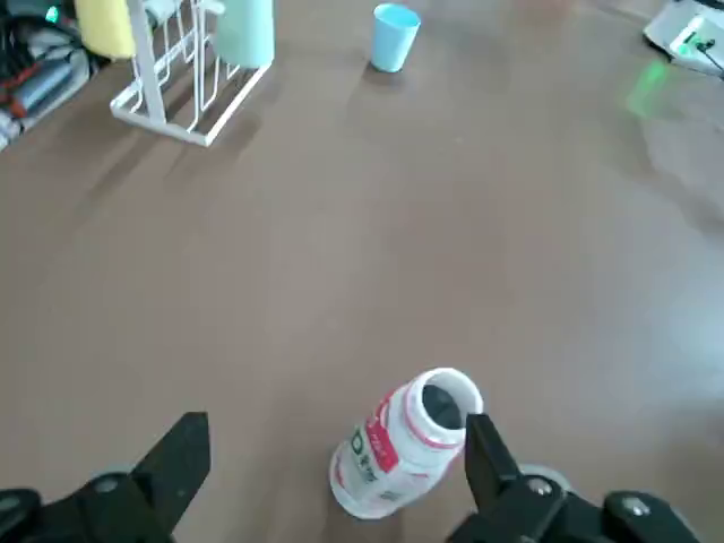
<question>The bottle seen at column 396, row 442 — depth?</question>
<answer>Roughly 9 in</answer>
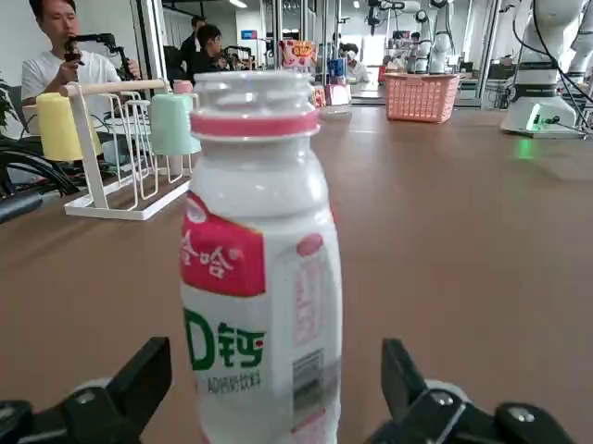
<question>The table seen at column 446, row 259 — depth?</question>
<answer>Roughly 16 in</answer>
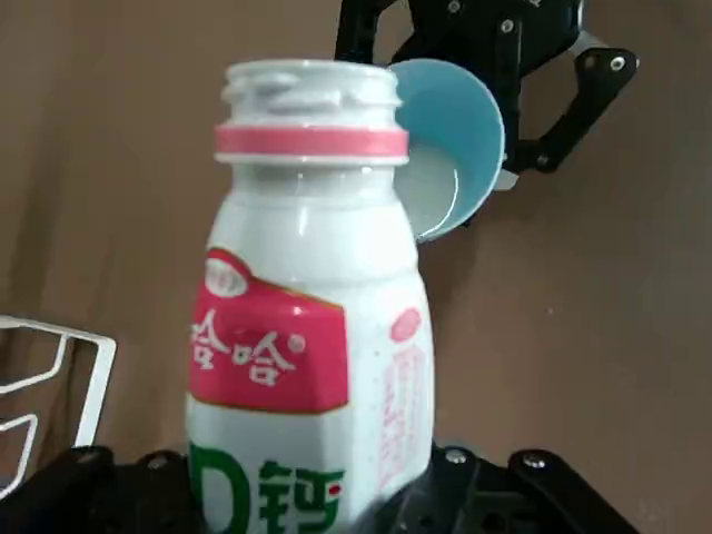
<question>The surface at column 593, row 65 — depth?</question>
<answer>Roughly 8 in</answer>
